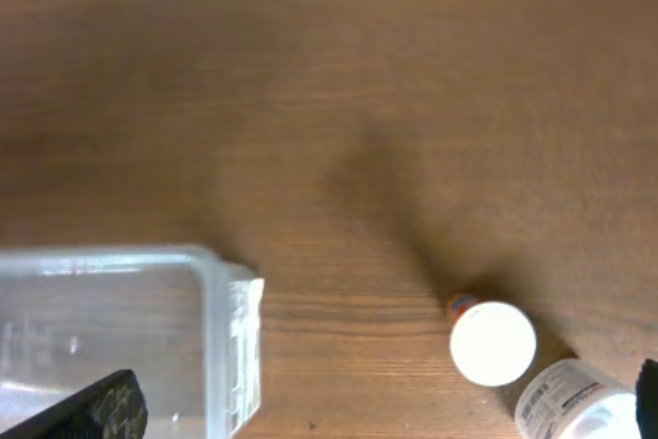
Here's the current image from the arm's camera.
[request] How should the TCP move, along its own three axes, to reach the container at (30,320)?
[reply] left: 27.0 cm; down: 15.4 cm; forward: 23.3 cm
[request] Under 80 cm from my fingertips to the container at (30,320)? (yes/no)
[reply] yes
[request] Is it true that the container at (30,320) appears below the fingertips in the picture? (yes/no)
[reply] no
